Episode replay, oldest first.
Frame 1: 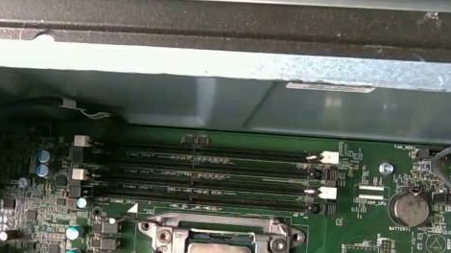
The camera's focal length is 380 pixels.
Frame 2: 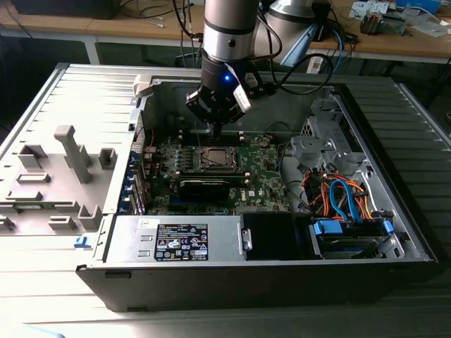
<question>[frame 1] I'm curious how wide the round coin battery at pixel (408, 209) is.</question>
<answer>2.3 cm</answer>
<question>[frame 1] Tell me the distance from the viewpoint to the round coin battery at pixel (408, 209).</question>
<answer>22.6 cm</answer>
